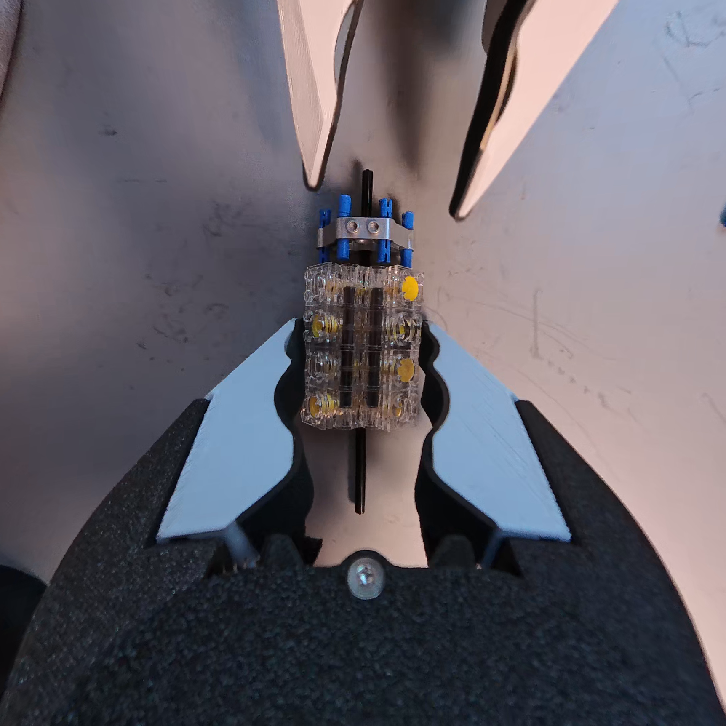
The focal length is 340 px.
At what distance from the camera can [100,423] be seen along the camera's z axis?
16.6 centimetres

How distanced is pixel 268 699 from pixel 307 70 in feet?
0.428

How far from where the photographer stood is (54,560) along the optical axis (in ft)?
0.560

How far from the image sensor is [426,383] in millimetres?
106

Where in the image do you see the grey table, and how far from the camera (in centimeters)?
(136, 218), 16.0 centimeters

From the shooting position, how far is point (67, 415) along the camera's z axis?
6.57 inches

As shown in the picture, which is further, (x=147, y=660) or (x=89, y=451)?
(x=89, y=451)

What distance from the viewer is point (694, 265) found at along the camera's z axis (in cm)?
14.7

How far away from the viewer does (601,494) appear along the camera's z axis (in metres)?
0.068

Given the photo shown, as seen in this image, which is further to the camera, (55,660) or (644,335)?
(644,335)

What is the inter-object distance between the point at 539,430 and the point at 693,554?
14.5cm

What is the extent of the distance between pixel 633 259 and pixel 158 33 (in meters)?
0.237

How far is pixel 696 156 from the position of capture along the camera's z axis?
14.4 cm

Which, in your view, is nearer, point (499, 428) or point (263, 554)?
point (263, 554)

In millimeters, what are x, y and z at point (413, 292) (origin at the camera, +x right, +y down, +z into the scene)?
(21, -29, 135)

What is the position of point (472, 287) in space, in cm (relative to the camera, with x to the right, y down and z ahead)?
(5.1, -3.5, 15.3)

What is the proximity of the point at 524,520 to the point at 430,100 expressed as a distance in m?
0.171

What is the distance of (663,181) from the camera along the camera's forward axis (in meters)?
0.146
